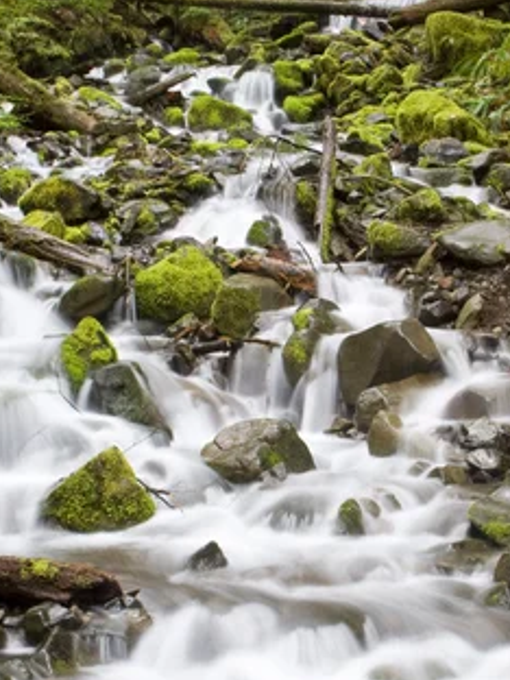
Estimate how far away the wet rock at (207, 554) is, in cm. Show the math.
Edges: (187, 561), (227, 562)
Physical span ≈ 25.5 cm
Span in the image = √((227 - 187)² + (562 - 561)²) = 40 px
Focal length ≈ 1080 px
Distance from the camera = focal length × physical span / span in the image = 1080 × 25.5 / 40 = 688.5 cm
